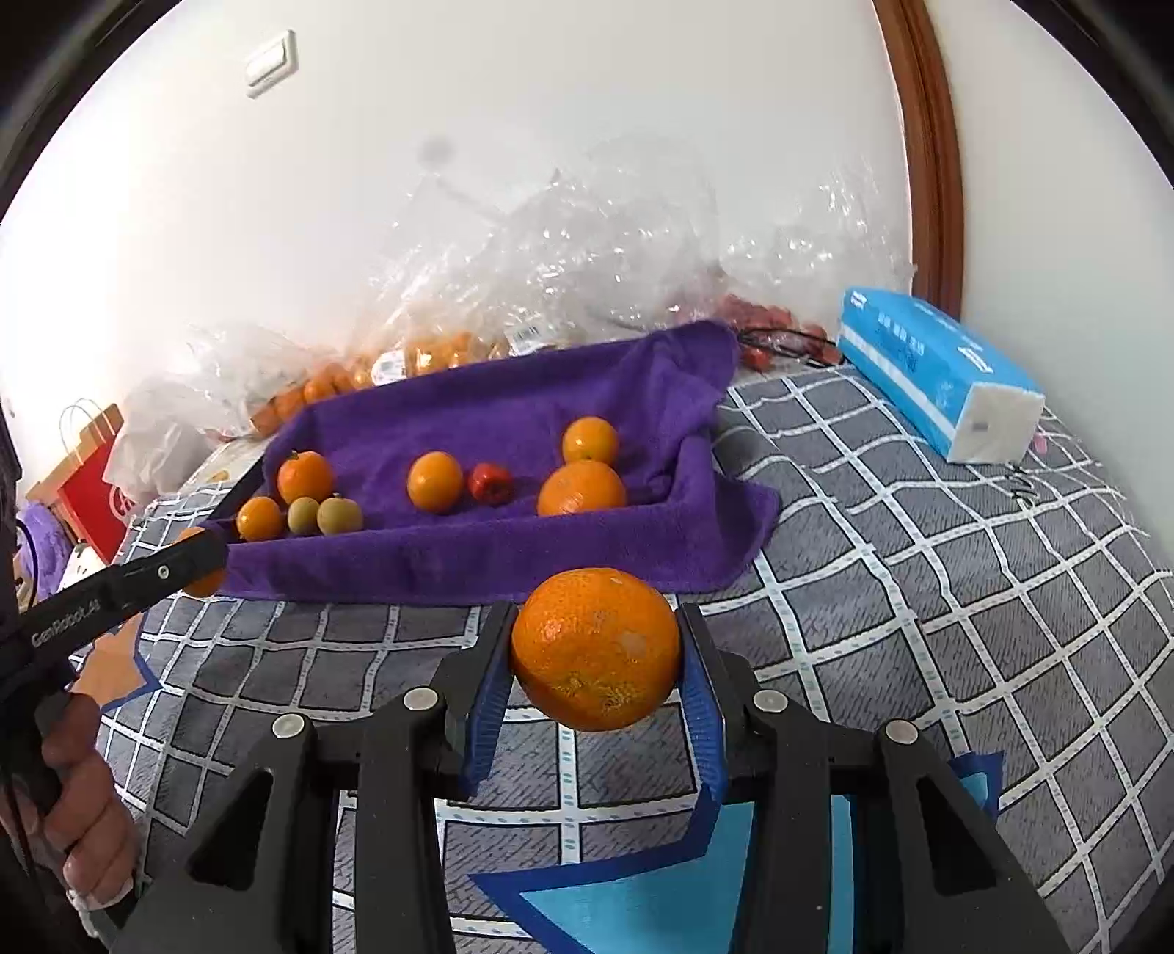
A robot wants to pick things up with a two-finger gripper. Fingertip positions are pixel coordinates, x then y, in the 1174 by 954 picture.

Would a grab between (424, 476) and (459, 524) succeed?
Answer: Yes

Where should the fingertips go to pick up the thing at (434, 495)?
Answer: [[458, 525], [463, 463]]

